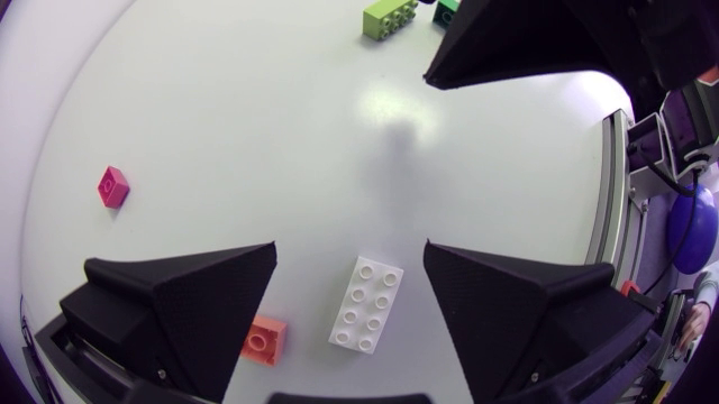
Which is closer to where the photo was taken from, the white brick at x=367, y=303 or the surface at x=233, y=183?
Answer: The white brick at x=367, y=303.
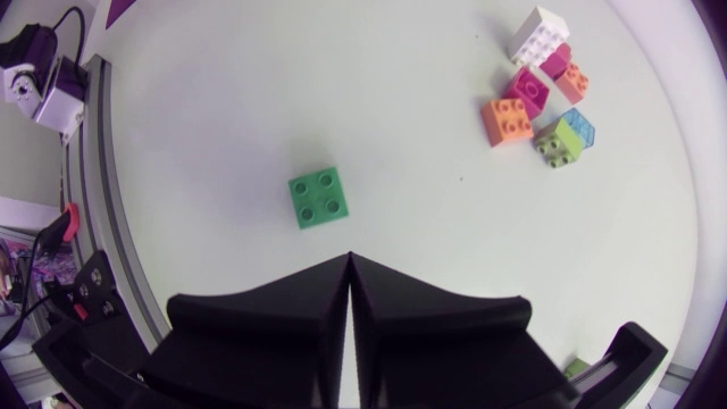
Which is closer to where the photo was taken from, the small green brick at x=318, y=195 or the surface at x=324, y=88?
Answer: The small green brick at x=318, y=195.
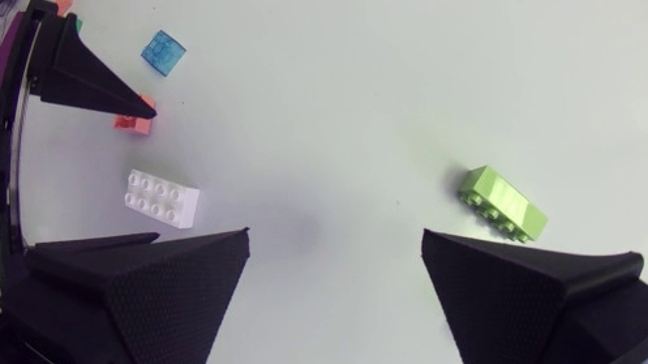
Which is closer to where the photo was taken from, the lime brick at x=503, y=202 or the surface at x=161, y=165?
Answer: The lime brick at x=503, y=202.
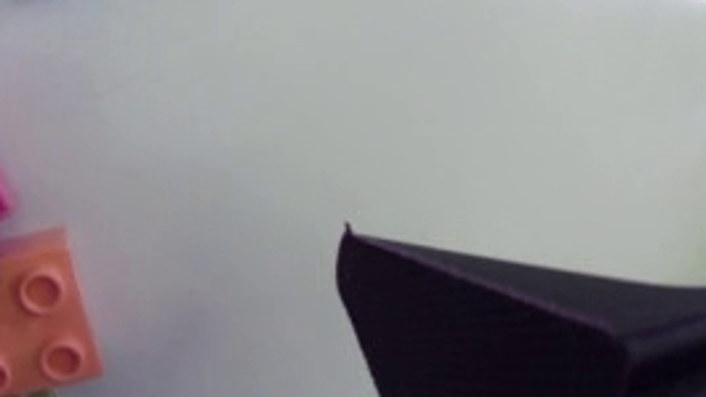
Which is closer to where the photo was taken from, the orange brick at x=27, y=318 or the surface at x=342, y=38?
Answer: The orange brick at x=27, y=318.
